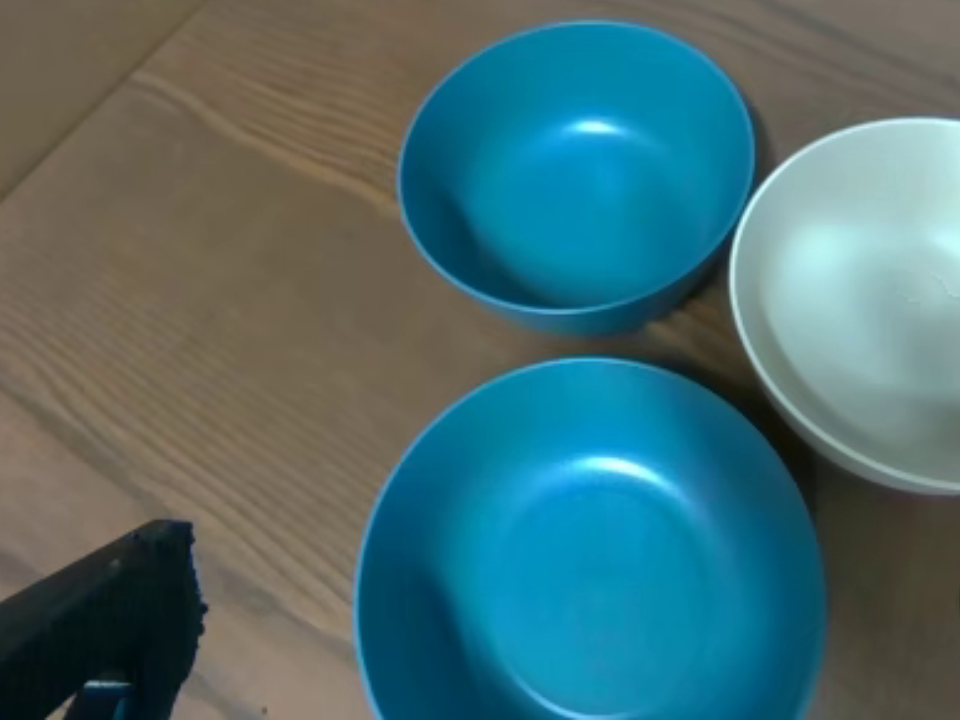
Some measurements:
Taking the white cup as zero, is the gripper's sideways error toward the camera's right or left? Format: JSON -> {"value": "left"}
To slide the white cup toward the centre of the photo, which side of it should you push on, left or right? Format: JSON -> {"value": "right"}
